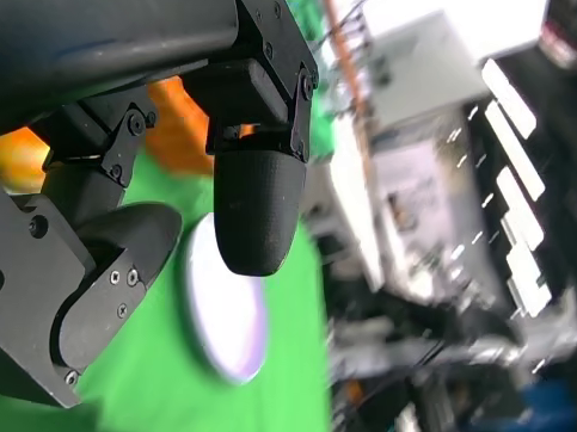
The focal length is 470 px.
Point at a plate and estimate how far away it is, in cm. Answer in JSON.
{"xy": [231, 306], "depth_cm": 57.7}
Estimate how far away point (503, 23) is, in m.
2.013
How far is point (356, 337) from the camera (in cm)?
280.4
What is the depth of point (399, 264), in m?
2.736
